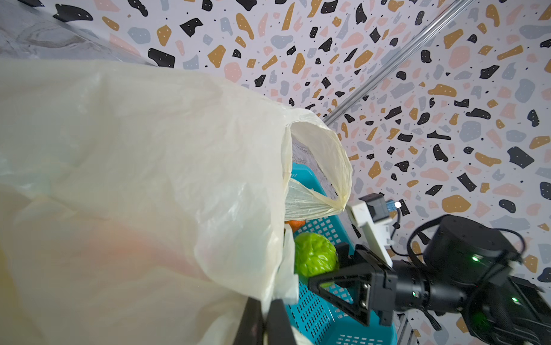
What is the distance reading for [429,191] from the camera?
27.73 inches

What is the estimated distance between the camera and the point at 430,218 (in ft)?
2.28

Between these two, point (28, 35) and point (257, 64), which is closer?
point (28, 35)

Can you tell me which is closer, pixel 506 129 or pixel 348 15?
pixel 348 15

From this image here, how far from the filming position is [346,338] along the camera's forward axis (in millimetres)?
369

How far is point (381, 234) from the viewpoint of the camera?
264 mm

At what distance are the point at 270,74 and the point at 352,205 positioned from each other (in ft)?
1.59

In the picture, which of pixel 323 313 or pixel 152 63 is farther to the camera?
pixel 152 63

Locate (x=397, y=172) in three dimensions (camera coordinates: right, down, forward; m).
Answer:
(0.452, 0.002, 0.766)

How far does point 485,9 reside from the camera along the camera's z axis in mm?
655

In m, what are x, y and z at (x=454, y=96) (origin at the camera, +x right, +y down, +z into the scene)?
(0.584, -0.232, 0.691)

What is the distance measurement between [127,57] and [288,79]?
432 mm

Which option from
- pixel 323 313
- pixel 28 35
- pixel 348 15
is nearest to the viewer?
pixel 28 35

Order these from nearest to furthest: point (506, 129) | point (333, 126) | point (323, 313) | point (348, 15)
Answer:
point (323, 313) < point (348, 15) < point (506, 129) < point (333, 126)

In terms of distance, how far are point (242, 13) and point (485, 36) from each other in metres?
0.74

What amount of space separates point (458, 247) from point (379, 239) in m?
0.08

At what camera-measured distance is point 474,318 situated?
0.24 metres

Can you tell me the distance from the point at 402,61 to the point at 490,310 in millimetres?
784

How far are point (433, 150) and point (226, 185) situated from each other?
84.5 centimetres

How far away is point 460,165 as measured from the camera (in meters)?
0.67

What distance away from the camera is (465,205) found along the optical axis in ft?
2.13

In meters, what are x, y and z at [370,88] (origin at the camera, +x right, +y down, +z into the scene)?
(0.381, -0.310, 0.832)

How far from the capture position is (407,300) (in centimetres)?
25.3
